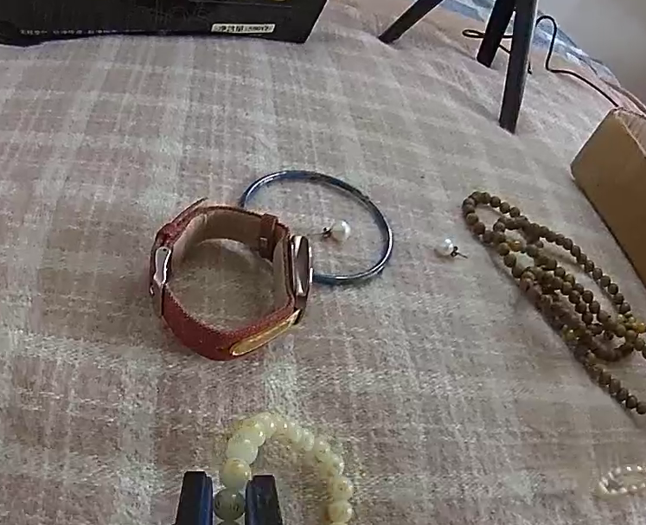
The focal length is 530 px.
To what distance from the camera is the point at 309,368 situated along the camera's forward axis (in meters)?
0.19

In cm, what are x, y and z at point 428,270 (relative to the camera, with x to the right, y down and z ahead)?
(4.8, 0.3, 24.0)

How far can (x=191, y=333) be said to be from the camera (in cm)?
17.0

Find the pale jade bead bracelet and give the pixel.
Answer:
(309, 465)

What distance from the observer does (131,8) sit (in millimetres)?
309

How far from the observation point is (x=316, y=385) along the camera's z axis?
0.18 m

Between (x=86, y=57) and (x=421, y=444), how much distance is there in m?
0.28

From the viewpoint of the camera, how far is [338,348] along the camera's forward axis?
19.6cm

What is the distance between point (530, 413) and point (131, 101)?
0.24 m

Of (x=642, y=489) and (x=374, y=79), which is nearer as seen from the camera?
(x=642, y=489)

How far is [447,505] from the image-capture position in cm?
16.7

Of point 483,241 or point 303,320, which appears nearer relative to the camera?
point 303,320

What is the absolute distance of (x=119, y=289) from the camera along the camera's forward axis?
183mm

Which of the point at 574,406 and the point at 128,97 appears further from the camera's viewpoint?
the point at 128,97

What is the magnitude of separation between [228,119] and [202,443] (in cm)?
17.9

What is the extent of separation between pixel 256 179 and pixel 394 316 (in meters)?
0.09

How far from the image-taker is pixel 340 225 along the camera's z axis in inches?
9.20

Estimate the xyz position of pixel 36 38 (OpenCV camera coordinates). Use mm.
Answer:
(-177, -157, 295)
